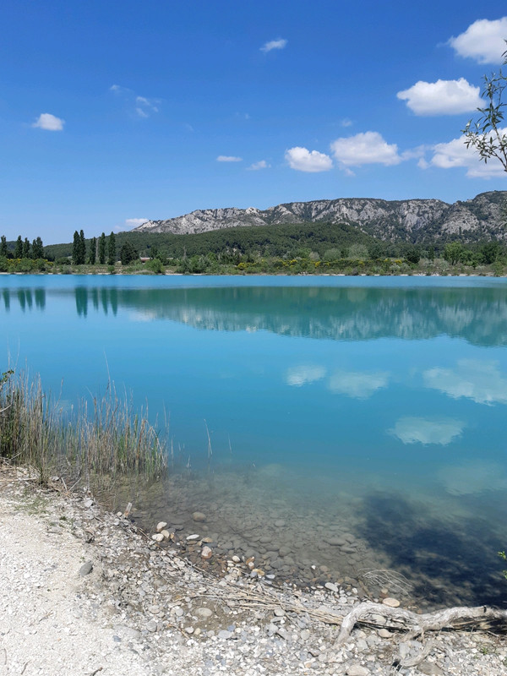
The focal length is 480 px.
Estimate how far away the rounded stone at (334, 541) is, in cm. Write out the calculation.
Endpoints: (324, 540), (346, 542)
Physical size ≈ 21.8 cm
Size in the image = sqrt((346 - 324)^2 + (542 - 540)^2) = 22 px
Depth = focal length * physical size / size in the image = 480 * 21.8 / 22 = 475.6 cm
